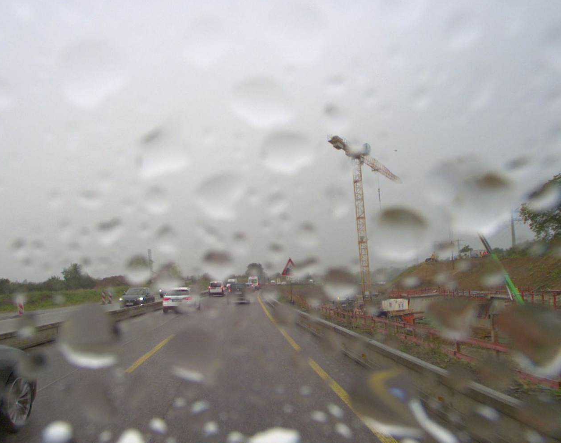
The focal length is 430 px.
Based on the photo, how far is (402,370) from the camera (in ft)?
20.1

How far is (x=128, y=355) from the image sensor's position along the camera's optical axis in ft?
28.7

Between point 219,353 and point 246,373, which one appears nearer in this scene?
point 246,373

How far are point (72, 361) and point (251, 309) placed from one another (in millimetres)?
18374

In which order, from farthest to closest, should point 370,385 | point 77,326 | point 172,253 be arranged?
point 172,253, point 77,326, point 370,385

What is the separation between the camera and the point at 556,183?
8621 centimetres

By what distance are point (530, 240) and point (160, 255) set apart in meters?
73.4

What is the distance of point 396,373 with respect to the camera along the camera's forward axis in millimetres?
6439

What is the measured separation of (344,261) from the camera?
26.9 m

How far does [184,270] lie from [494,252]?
3094 cm

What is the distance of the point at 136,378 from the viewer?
6492mm

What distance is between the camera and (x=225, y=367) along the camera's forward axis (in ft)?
25.0

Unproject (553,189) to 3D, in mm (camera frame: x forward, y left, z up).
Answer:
(86363, -47457, 5005)

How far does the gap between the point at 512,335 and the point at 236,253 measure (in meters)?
24.6

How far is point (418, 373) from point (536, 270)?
67.2 m

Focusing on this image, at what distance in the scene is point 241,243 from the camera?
27049 mm

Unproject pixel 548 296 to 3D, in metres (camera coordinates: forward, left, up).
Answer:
(47.95, -26.87, -7.93)

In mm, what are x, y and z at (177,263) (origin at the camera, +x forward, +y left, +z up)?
(22251, 5570, -2183)

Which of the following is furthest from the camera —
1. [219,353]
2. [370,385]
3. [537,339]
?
[537,339]

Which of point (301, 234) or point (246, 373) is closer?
point (246, 373)

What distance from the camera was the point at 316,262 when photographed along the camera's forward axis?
2705 cm

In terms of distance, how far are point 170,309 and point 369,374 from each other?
17225mm

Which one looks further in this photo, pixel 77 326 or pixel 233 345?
pixel 77 326
